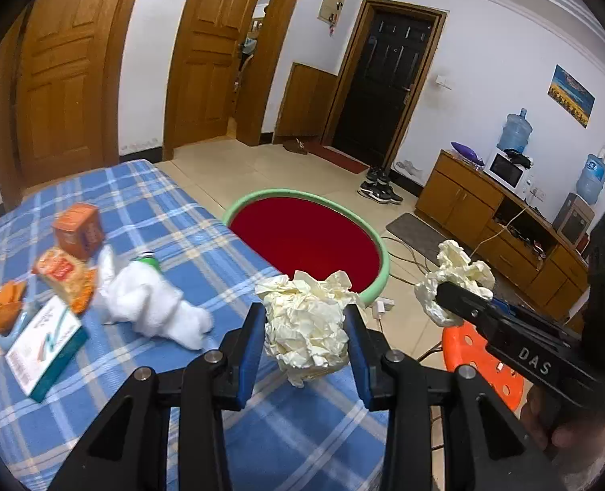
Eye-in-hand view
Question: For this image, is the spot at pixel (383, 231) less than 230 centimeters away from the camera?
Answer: Yes

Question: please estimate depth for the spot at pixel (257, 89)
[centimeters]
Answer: 190.3 centimeters

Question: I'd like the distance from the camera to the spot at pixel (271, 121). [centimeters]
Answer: 218.2 centimeters

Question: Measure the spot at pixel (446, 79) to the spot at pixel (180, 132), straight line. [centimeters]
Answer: 246.7 centimeters

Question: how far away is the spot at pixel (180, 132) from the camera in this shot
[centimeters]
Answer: 177.6 centimeters

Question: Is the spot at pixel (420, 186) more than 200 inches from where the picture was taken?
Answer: No

